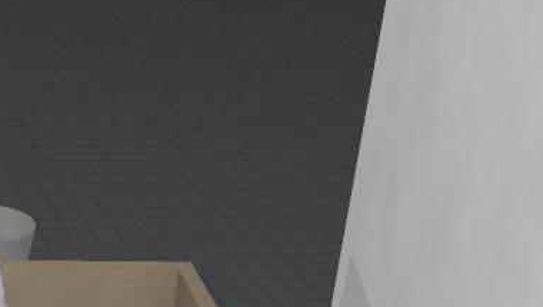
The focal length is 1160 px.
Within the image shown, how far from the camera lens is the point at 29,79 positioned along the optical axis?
5.101 ft

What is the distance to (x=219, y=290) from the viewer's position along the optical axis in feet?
3.273

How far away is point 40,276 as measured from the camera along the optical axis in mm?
706

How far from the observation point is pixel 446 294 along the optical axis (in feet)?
1.714

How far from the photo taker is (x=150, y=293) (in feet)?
2.407

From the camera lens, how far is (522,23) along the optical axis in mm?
462

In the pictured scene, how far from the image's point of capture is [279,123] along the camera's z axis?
1.520 m
